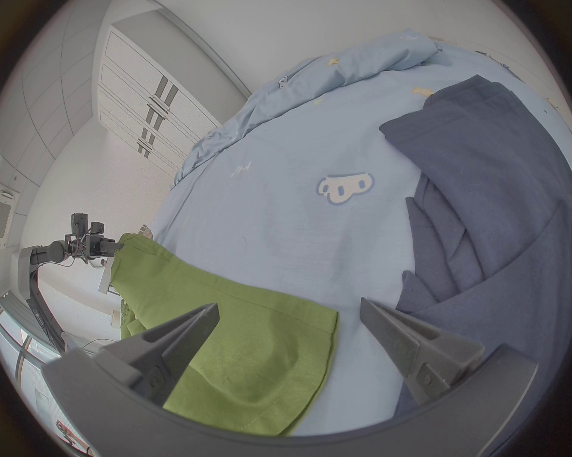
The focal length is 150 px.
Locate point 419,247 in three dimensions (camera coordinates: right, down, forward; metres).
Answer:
(0.083, 0.011, 0.076)

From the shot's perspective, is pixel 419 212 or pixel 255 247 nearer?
pixel 419 212

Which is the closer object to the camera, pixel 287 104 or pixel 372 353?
pixel 372 353

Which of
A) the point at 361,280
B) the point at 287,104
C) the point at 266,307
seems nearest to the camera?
the point at 361,280

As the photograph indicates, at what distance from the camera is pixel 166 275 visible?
0.772 ft

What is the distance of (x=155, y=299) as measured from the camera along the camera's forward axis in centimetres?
20.9

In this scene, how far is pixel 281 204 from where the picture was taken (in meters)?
0.17

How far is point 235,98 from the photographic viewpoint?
1111mm

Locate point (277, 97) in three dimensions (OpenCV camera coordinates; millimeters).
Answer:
(-21, -375, 360)

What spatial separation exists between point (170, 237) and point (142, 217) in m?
3.38

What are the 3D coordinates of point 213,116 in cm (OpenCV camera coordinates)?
(-55.3, -87.7, 97.2)

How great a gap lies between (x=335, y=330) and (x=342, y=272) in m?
0.04

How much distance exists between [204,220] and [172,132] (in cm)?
161.1

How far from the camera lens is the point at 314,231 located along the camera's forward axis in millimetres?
126

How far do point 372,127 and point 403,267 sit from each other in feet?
0.53

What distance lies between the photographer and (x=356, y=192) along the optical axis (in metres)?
0.12

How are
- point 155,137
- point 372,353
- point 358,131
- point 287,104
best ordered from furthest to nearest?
point 155,137 → point 287,104 → point 358,131 → point 372,353

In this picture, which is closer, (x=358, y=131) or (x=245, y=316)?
(x=245, y=316)

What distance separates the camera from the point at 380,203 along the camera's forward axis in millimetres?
104

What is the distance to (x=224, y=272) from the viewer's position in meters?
0.17

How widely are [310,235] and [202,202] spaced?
1.021ft

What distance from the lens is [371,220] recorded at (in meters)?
0.10

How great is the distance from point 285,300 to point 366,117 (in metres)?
0.23
